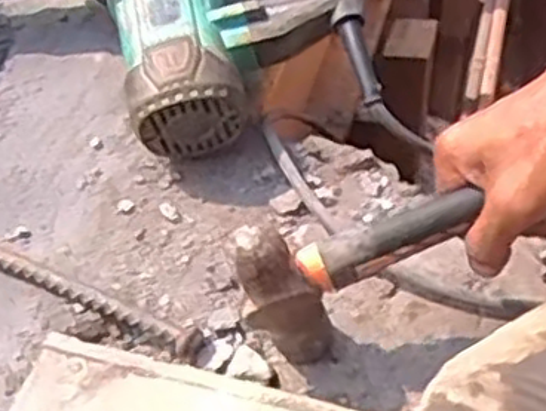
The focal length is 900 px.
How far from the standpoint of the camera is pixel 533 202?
45.2cm

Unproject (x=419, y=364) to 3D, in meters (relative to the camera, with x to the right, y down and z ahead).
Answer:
(0.087, 0.095, 0.547)

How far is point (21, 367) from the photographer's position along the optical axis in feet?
1.790

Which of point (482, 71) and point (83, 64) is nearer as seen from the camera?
point (83, 64)

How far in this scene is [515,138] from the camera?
456 millimetres

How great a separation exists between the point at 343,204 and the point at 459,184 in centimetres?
14.8

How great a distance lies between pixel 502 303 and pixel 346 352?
0.332 ft

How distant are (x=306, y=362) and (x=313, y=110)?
62.3 cm

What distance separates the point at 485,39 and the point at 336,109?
1.734 m

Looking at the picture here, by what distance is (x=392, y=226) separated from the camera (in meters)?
0.489

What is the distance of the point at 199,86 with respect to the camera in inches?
22.89

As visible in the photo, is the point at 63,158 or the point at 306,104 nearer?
the point at 63,158

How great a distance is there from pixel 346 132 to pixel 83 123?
52.9 centimetres

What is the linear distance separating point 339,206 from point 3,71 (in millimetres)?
300

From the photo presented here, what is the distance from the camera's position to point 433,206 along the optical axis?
0.491 metres

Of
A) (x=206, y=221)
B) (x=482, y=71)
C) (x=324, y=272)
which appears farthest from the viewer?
(x=482, y=71)

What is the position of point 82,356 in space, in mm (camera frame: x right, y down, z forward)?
(-116, 92, 543)

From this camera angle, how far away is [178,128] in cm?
61.0

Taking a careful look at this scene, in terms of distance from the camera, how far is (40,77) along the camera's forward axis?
2.331 feet

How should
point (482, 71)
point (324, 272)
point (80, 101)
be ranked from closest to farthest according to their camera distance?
point (324, 272) → point (80, 101) → point (482, 71)

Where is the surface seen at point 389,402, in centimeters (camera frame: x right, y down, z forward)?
(6.7, 11.4, 53.0)

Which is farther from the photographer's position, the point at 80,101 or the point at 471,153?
the point at 80,101

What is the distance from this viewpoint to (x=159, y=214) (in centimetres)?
62.6
